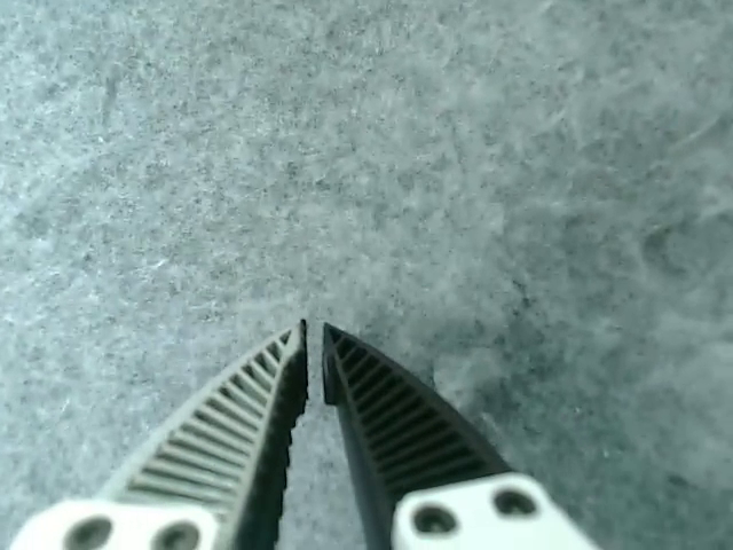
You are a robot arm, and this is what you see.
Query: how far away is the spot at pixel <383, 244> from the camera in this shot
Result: I'd say 14.5cm.
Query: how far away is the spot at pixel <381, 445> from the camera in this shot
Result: I'd say 9.1cm.
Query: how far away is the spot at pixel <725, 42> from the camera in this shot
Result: I'd say 14.9cm.
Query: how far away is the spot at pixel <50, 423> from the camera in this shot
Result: I'd say 14.3cm.
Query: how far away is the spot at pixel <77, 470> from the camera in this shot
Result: I'd say 14.0cm.
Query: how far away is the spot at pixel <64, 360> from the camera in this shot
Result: I'd say 14.5cm.
